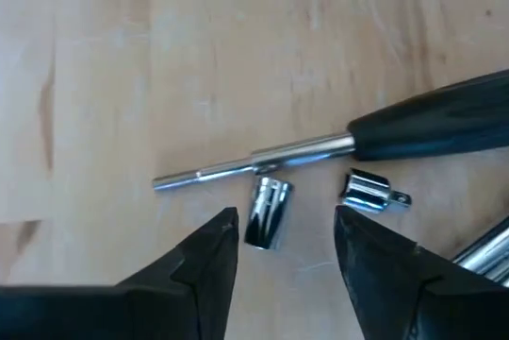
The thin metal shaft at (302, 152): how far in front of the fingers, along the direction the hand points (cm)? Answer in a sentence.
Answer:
In the pointing direction, the distance still to close between the jaws and the thin metal shaft at (302, 152) is 1.9 centimetres.
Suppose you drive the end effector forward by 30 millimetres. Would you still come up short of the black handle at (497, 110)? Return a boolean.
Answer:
false
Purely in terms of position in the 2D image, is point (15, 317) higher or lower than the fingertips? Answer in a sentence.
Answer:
In the 2D image, point (15, 317) appears lower than the fingertips.
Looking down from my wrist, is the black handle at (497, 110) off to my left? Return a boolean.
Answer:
false
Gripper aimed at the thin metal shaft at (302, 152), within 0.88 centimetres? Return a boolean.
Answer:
false
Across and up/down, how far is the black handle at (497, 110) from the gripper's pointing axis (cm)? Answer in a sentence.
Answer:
In the gripper's frame, pointing the fingers straight at the black handle at (497, 110) calls for a shift of 7.6 centimetres right and 3.7 centimetres up.
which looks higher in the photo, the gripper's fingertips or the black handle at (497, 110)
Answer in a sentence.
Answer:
The black handle at (497, 110) is higher in the photo.
